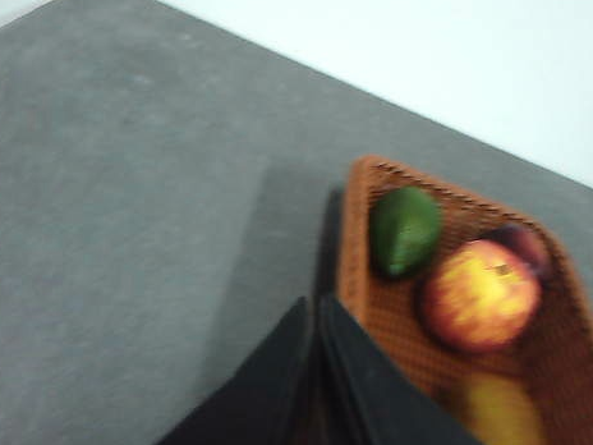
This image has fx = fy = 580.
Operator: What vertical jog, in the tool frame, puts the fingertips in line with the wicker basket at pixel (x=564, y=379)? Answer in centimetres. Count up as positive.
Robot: -19.5
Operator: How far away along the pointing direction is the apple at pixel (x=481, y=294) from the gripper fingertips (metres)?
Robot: 0.214
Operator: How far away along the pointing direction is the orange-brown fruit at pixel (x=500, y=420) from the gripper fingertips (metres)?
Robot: 0.139
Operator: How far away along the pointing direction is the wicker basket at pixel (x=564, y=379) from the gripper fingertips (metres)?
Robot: 0.214
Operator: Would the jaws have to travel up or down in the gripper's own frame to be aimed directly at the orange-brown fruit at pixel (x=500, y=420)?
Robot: down
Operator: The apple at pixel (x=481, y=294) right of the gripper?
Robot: yes
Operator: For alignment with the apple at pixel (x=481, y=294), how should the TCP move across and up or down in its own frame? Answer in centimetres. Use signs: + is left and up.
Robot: (-10.3, -13.1)
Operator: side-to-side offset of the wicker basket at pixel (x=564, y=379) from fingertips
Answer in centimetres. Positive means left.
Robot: -16.4
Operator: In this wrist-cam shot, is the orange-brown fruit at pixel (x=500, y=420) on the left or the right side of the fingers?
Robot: right
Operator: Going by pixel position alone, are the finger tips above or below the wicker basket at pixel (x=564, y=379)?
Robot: above
